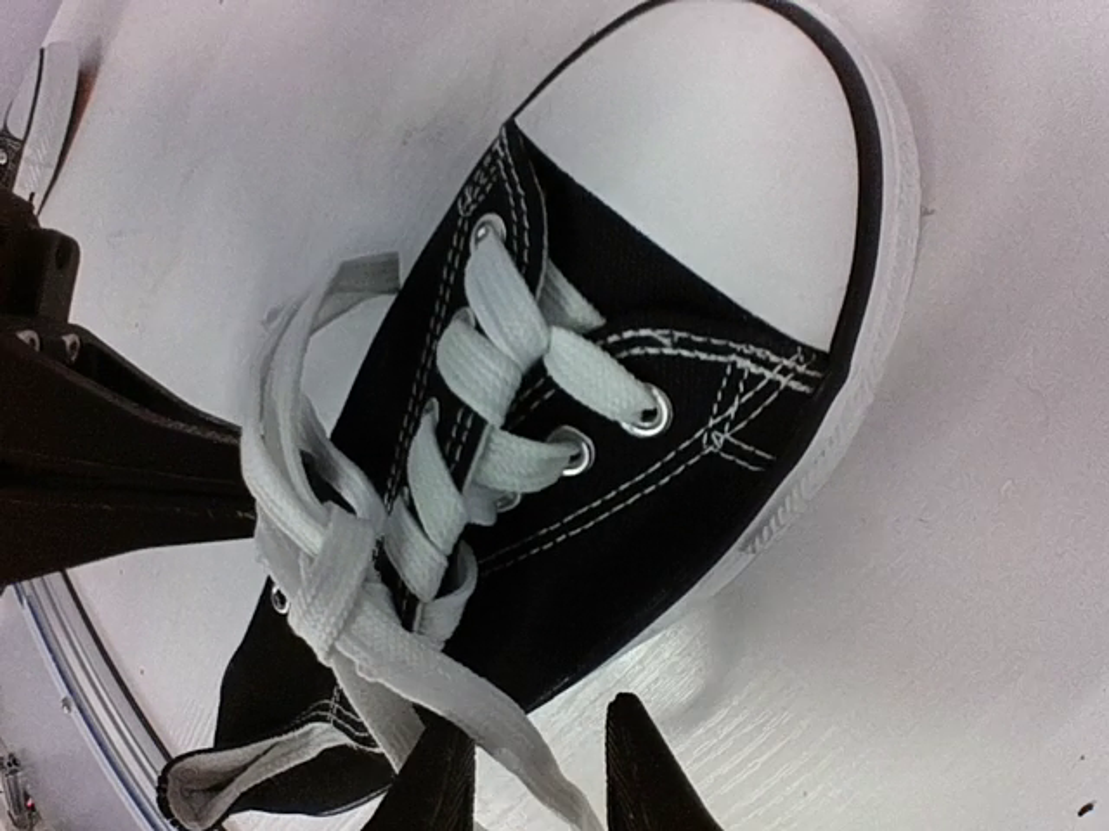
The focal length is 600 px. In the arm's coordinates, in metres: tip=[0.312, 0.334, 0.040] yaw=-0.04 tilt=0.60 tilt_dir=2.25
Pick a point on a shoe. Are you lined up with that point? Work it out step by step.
Shoe: at (621, 371)
Going straight down, the gripper lands at: (555, 714)
Offset right in the picture ≈ 0.010 m
Offset up in the picture ≈ 0.057 m
Picture right, in the arm's axes = (cos(yaw), sin(yaw)) = (cos(-0.04), sin(-0.04)) = (0.999, -0.040)
Picture up, in the arm's axes = (-sin(yaw), cos(yaw)) = (0.040, 0.999)
Move = offset right × picture right + offset up × picture up = 0.010 × (0.999, -0.040) + 0.057 × (0.040, 0.999) = (0.012, 0.057) m
Target = tip + move = (0.312, 0.334) + (0.012, 0.057) = (0.324, 0.391) m
Length of the move = √(0.012² + 0.057²) = 0.058 m
Lined up (within 0.02 m)? 0.058 ≥ 0.02, so no
